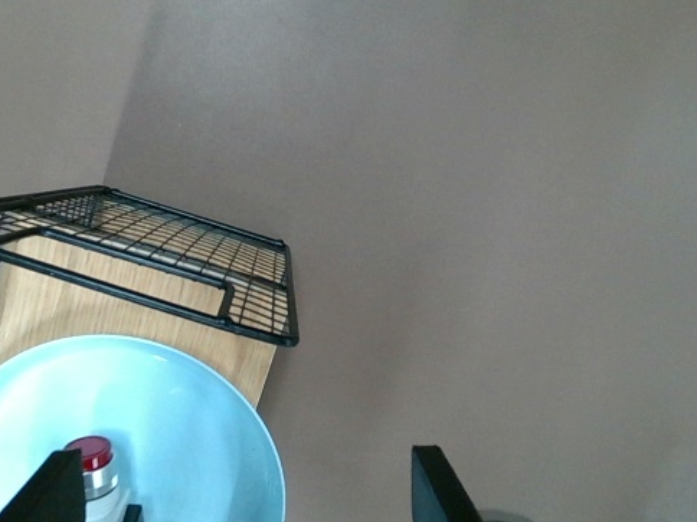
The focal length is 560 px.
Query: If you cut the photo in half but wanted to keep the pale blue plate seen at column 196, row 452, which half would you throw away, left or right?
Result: right
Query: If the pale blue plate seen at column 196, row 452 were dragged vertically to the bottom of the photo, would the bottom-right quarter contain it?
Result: no
